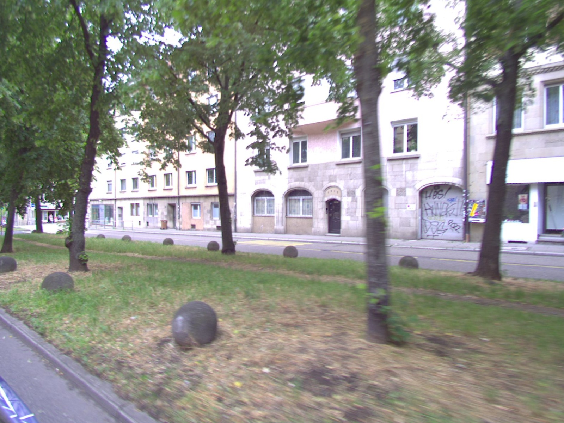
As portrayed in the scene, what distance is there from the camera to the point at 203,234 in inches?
1079

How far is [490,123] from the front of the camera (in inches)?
619

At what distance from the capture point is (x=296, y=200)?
23482 millimetres

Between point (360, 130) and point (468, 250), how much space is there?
42.6 feet

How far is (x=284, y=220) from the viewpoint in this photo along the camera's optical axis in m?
23.7

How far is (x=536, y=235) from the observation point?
14799 millimetres

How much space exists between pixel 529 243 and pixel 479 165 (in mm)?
3783

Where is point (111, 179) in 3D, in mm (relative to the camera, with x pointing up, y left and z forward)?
(3804, 20792, 42458)

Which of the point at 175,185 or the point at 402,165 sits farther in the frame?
the point at 175,185

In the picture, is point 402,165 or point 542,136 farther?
point 402,165

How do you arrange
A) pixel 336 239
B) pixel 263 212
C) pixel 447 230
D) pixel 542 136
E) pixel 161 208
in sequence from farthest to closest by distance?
1. pixel 161 208
2. pixel 263 212
3. pixel 336 239
4. pixel 447 230
5. pixel 542 136

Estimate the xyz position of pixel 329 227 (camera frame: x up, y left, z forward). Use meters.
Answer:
(-0.95, -2.89, 21.60)

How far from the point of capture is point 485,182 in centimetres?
1578

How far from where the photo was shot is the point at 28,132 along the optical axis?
1209 centimetres

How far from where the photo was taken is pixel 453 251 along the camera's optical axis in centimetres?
1390

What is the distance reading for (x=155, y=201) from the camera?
3513cm

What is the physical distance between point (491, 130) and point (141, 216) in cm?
3255

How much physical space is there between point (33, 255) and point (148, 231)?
2119cm

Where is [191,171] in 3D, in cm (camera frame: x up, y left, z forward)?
(340, 797, 3081)

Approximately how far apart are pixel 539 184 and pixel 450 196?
3490 millimetres

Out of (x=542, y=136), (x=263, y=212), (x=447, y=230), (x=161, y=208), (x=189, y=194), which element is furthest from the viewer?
(x=161, y=208)

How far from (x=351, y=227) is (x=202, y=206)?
47.2 ft

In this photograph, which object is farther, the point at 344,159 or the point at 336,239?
the point at 344,159
